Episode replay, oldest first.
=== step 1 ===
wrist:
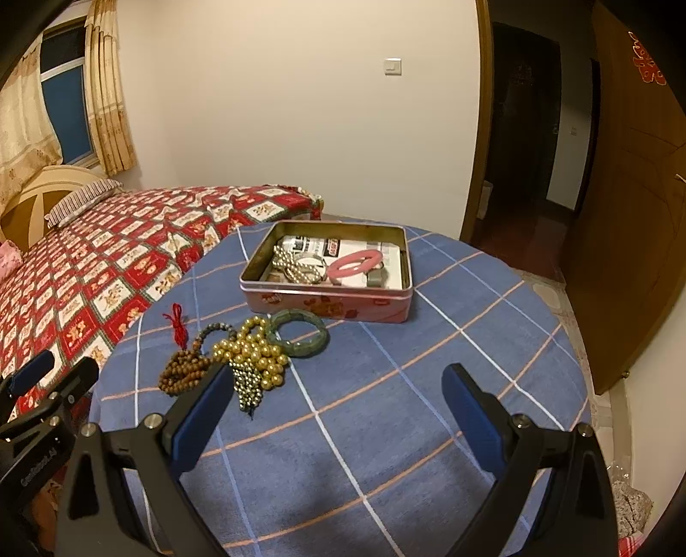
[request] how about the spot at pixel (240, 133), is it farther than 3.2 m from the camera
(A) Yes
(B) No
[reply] B
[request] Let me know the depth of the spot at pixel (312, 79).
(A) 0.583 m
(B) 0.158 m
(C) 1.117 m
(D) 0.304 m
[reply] C
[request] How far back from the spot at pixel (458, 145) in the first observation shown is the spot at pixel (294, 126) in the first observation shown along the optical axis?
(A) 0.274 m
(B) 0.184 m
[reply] A
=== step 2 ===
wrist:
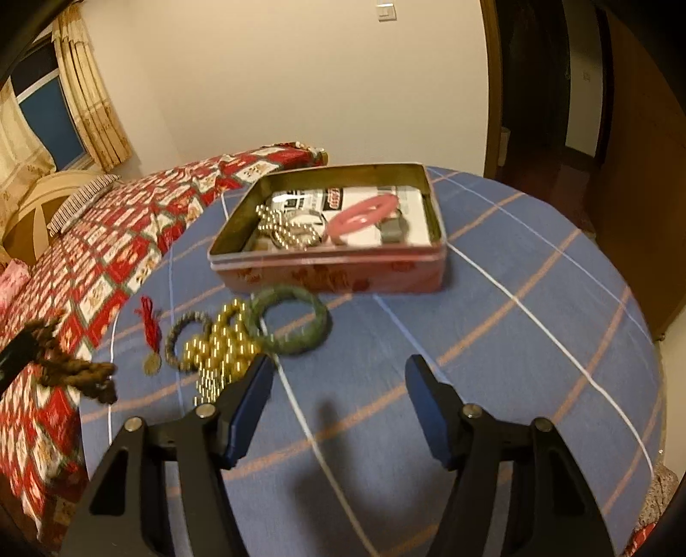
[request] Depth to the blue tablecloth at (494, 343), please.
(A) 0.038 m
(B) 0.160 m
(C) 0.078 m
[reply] B
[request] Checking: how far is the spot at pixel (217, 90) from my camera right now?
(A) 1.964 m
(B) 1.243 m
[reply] B
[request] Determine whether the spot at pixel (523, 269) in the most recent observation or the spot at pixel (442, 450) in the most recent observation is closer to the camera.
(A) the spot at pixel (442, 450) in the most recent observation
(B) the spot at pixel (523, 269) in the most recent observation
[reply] A
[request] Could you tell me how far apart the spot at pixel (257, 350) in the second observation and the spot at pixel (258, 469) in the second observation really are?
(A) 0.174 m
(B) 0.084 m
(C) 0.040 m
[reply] B
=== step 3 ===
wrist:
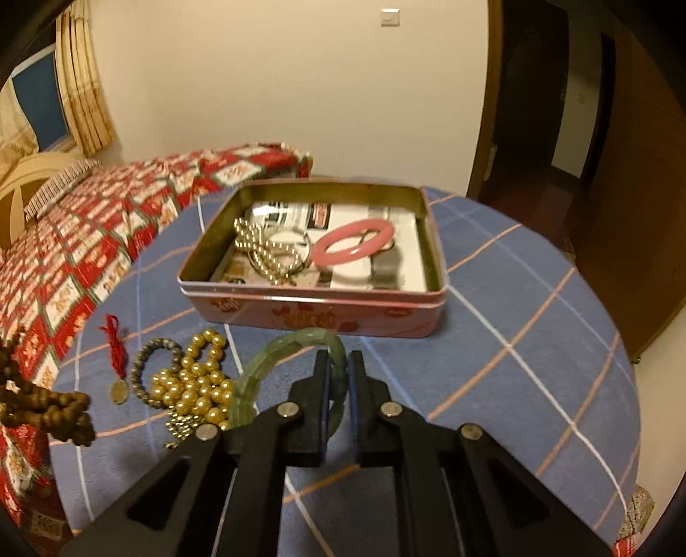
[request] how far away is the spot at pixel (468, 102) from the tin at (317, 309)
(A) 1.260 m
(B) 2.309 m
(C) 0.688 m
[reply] A
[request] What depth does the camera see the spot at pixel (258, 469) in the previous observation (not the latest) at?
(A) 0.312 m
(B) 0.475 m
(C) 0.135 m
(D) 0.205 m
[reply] C
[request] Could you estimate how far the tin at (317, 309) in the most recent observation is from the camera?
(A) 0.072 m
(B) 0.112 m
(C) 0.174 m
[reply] C
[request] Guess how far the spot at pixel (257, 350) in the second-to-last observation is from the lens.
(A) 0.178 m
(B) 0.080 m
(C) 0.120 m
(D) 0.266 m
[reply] A
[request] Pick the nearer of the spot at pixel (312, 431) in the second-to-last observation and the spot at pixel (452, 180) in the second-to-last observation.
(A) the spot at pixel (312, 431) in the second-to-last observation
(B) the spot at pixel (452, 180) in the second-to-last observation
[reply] A
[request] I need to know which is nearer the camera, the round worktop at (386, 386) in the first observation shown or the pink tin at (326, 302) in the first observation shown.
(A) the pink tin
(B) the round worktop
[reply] B
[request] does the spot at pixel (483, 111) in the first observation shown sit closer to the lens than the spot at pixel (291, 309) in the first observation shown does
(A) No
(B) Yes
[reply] A
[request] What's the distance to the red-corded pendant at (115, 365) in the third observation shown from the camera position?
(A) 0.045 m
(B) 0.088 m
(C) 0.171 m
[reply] C
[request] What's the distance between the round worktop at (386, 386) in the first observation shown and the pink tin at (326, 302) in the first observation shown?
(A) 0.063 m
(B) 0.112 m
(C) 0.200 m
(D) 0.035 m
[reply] B
